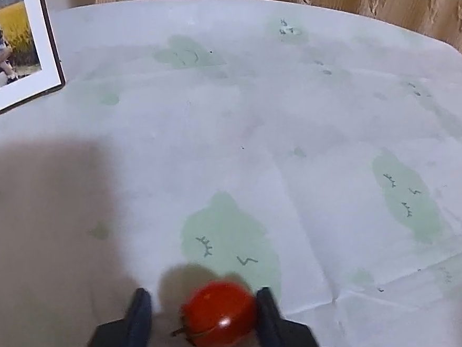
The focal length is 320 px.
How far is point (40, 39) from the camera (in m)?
0.183
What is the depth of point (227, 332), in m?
0.106
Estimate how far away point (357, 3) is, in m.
0.464
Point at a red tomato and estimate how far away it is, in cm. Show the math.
Pixel: (219, 314)
Edge pixels: (191, 343), (245, 289)
Apparent span = sqrt((245 - 191)**2 + (343 - 289)**2) = 76 px
Real span ~ 2.7 cm
Depth = focal length * real span / apparent span = 320 * 2.7 / 76 = 11.4 cm
